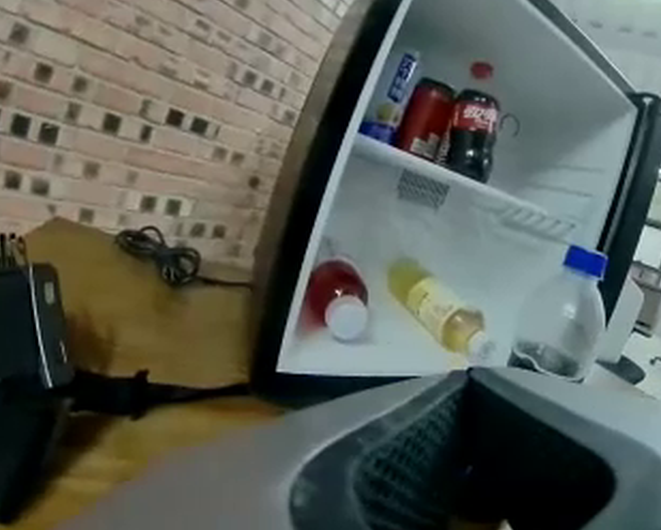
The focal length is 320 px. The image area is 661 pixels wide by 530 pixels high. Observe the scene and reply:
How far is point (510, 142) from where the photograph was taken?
475 mm

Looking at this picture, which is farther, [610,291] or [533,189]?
[533,189]

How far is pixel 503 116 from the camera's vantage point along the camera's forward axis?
0.463 metres

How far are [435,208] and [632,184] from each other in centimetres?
31.2

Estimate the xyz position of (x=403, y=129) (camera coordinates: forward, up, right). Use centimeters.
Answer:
(36.9, 16.7, 8.2)

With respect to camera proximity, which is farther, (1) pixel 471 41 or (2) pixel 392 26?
(1) pixel 471 41

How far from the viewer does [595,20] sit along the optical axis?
1394 mm

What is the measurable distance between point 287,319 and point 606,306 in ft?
1.362

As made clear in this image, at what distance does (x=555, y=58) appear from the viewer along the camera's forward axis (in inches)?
10.74

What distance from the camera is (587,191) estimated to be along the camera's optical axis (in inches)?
14.02

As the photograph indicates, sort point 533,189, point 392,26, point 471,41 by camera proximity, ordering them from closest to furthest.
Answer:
point 392,26, point 471,41, point 533,189

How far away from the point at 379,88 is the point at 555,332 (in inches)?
12.67

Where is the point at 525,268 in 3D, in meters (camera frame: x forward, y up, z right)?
(0.457, -0.015, 0.306)

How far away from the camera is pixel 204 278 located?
0.460 metres

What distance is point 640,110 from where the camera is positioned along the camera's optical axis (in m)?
0.272

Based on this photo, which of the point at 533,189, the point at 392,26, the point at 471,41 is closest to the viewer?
the point at 392,26

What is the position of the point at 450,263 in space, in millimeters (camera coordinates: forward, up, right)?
(530, -2, 201)

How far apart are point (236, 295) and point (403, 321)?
216mm

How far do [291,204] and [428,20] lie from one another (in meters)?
0.287

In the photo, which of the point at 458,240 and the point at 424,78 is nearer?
the point at 424,78

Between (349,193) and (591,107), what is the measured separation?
39.4cm

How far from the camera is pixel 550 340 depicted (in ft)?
0.617

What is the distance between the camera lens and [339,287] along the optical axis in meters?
0.358
